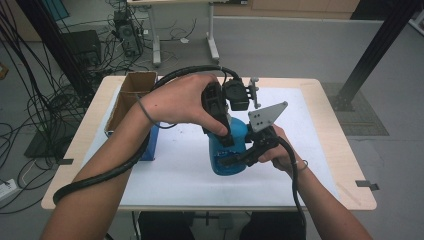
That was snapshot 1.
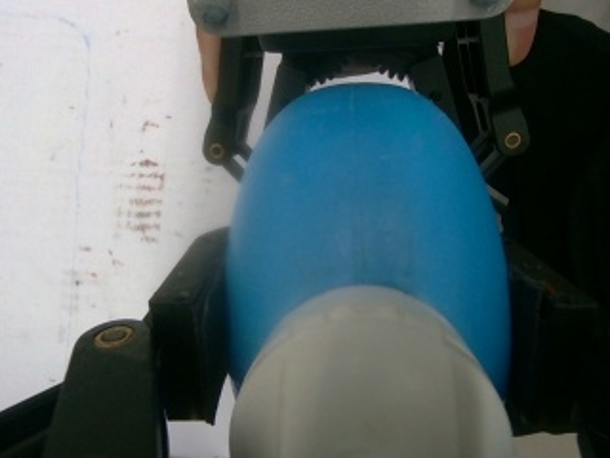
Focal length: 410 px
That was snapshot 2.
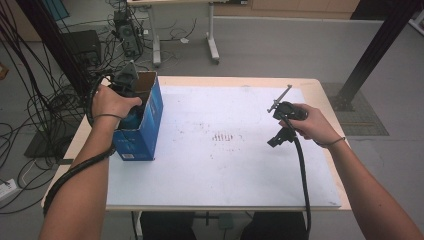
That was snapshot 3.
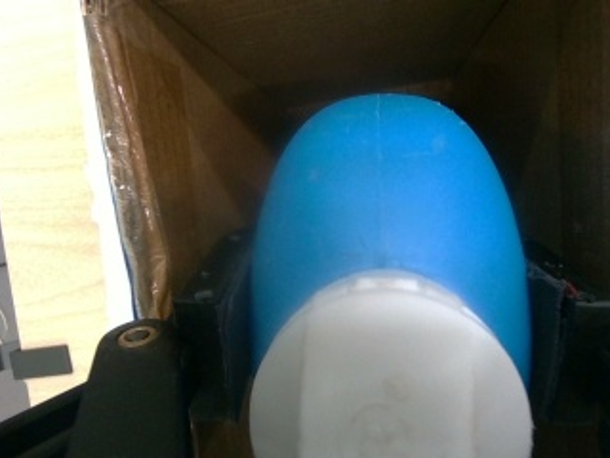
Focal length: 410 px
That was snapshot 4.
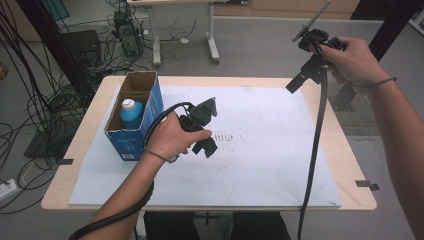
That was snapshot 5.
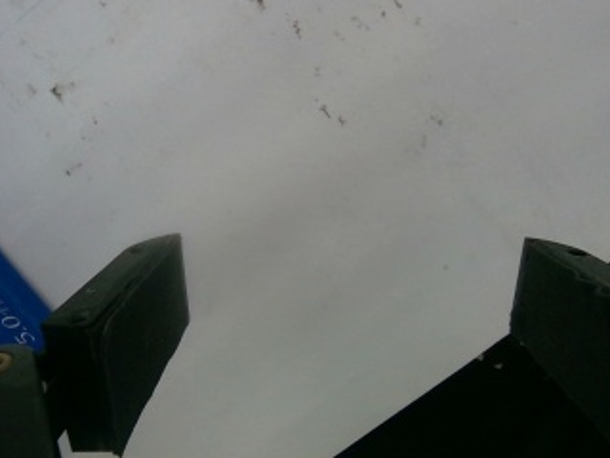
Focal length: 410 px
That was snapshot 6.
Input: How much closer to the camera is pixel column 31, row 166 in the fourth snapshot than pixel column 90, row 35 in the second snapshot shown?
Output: 8.1 cm
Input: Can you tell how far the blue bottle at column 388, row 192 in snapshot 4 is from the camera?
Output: 6.6 cm
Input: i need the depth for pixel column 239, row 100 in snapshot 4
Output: 13.2 cm
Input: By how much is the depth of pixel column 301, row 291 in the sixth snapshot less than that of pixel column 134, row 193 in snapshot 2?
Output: 13.3 cm
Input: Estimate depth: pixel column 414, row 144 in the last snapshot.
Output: 22.1 cm
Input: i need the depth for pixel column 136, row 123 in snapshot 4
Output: 8.1 cm
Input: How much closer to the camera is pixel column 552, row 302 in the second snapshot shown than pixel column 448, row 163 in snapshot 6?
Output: 15.7 cm
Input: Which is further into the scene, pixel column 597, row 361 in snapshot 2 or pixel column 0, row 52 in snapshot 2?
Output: Pixel column 0, row 52 in snapshot 2
